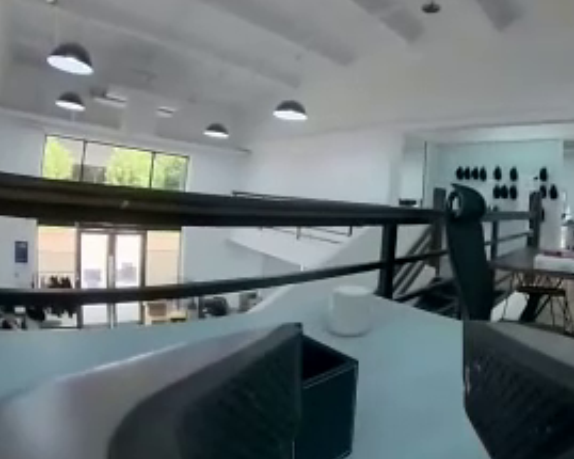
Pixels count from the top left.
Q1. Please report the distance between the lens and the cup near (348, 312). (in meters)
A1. 0.685 m

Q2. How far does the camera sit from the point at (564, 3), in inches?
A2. 94.4 in

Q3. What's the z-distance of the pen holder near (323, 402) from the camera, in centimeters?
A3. 32.7 cm

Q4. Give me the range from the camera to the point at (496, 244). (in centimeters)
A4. 222.2 cm

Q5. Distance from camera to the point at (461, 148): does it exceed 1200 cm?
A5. No

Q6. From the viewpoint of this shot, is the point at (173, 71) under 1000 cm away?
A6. Yes

